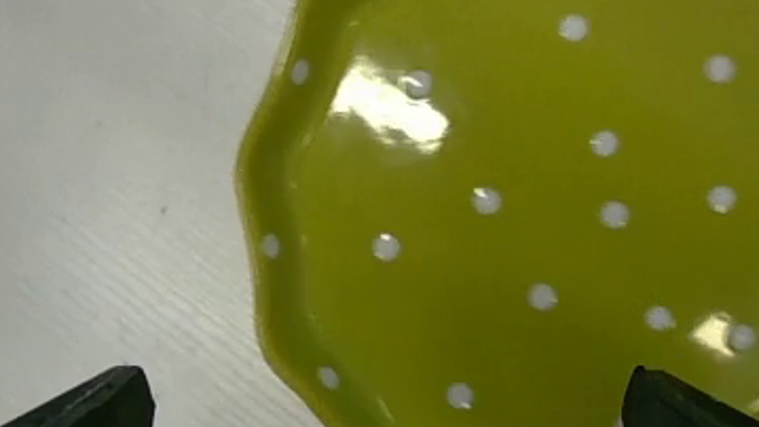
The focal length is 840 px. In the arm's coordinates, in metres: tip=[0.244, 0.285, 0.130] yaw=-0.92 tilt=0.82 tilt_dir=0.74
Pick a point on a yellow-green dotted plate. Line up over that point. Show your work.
Yellow-green dotted plate: pixel (603, 119)
Where the gripper would land: (422, 324)
Error right in the picture ≈ 0.053 m
Error up in the picture ≈ 0.060 m
Picture right, in the arm's axes = (cos(yaw), sin(yaw)) = (cos(-0.92), sin(-0.92)) = (0.606, -0.796)
Picture up, in the arm's axes = (-sin(yaw), cos(yaw)) = (0.796, 0.606)
Move = error right × picture right + error up × picture up = 0.053 × (0.606, -0.796) + 0.060 × (0.796, 0.606) = (0.080, -0.006) m
New position = tip + move = (0.244, 0.285) + (0.080, -0.006) = (0.324, 0.279) m
Length of the move = √(0.080² + (-0.006)²) = 0.080 m
Lined up before moving (within 0.02 m)? 0.080 ≥ 0.02, so no
